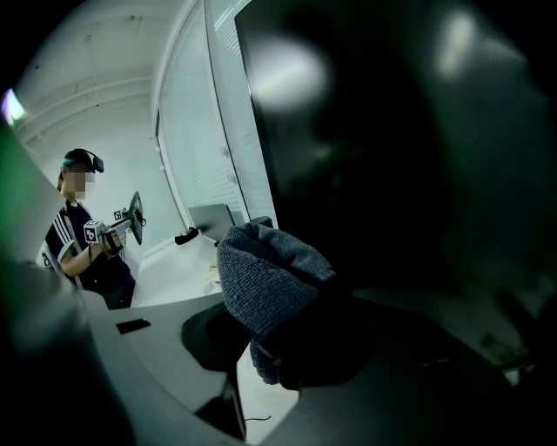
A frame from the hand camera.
Give the range difference of point 174,247 relative to point 253,260. [inches] Round it.
34 in farther.

Taking 2 in as the threshold, is point 232,246 beyond it from the camera? (yes/no)
yes

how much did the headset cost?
Can't tell from a photo

Could you check if point 222,107 is closer to the camera than 7 in? (yes/no)
no

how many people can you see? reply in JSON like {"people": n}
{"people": 1}

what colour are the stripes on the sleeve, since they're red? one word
White

Tell me: point 193,228 or the grey-blue knitted cloth at pixel 271,279, which is nearer the camera?
It looks like the grey-blue knitted cloth at pixel 271,279 is nearer.

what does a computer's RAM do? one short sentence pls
It temporarily holds the data and programs the computer is currently using.

